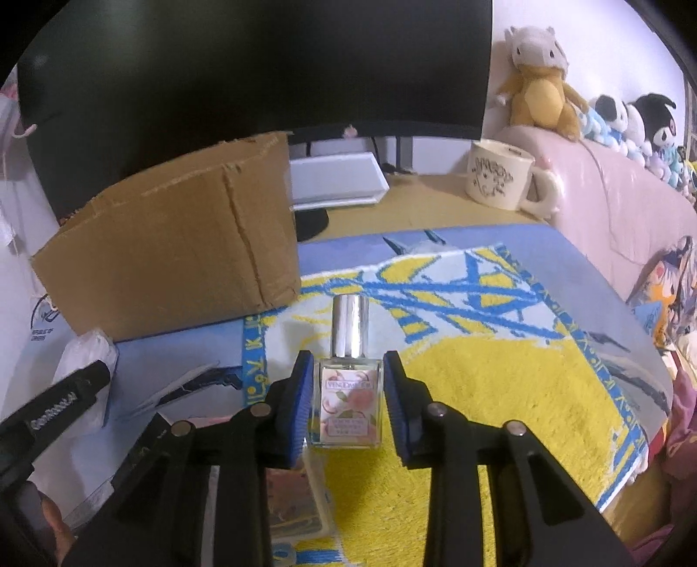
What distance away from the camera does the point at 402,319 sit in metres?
0.182

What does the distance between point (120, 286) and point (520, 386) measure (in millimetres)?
267

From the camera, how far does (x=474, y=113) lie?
243 millimetres

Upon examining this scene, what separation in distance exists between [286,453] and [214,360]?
0.125 m

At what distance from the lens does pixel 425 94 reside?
0.225 m

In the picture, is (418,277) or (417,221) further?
(417,221)

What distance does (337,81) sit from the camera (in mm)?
205

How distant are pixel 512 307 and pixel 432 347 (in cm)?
8.0

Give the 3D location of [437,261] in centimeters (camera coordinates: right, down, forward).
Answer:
(7.9, -2.6, 22.7)

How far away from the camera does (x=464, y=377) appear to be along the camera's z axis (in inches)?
5.71

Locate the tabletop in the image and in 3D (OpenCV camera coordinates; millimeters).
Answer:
(431, 204), at (108, -110, 322)

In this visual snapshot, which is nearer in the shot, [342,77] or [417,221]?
[342,77]

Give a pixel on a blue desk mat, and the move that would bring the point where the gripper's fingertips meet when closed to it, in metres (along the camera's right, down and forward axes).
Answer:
(174, 353), offset (-0.131, 0.011, 0.038)

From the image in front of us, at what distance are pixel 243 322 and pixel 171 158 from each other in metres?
0.208

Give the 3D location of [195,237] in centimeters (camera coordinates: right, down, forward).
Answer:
(-8.3, -2.9, 12.9)

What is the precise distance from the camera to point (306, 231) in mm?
277

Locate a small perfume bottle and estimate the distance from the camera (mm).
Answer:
(348, 401), 108 mm

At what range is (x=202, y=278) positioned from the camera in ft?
0.486

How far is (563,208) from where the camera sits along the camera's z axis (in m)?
0.314
